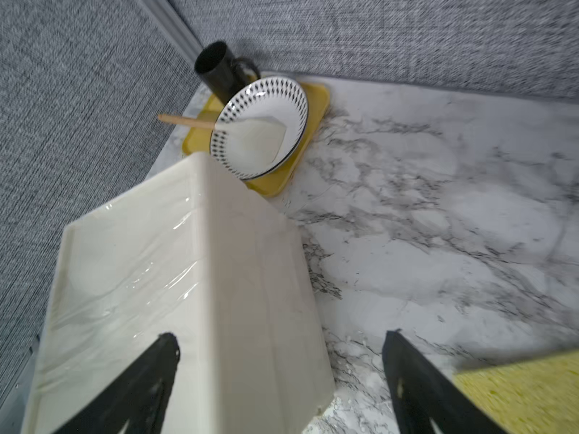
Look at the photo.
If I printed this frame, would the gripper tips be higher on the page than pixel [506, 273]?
No.

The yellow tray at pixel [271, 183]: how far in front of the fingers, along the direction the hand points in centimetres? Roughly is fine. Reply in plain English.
Around 34 centimetres forward.

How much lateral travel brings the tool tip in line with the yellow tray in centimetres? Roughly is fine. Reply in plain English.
I'd say 2 centimetres left.

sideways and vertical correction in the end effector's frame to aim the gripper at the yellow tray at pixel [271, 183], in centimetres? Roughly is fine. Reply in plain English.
It's 2 centimetres left and 6 centimetres down.

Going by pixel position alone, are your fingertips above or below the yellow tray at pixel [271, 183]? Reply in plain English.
In the picture, the fingertips are below the yellow tray at pixel [271, 183].

